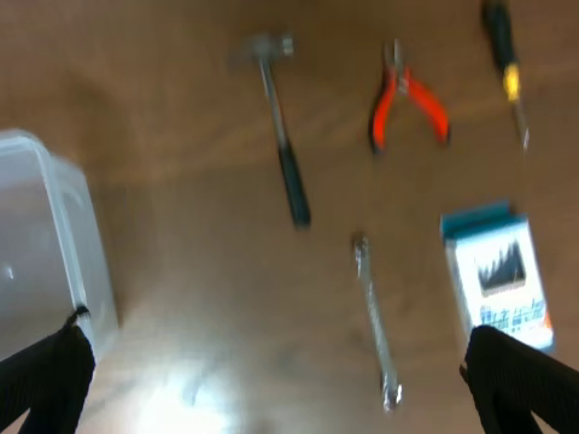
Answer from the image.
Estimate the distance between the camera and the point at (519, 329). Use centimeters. Around 38.2 cm
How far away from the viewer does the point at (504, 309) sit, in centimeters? Around 38.1 cm
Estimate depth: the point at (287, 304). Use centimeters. Around 37.7 cm
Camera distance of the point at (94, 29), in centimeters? Around 35.7 cm
